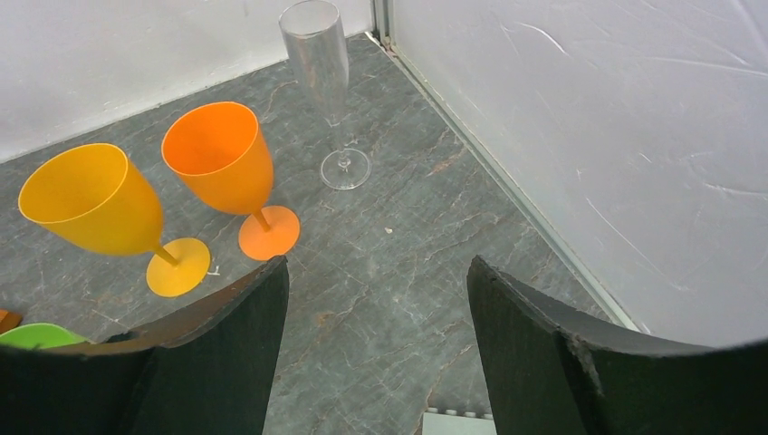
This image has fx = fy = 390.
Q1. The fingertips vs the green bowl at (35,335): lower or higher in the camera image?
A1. Higher.

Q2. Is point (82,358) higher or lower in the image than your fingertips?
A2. Lower.

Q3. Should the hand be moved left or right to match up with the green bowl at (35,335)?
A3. Left.

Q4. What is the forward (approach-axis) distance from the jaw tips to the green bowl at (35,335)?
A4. About 2.0 cm.

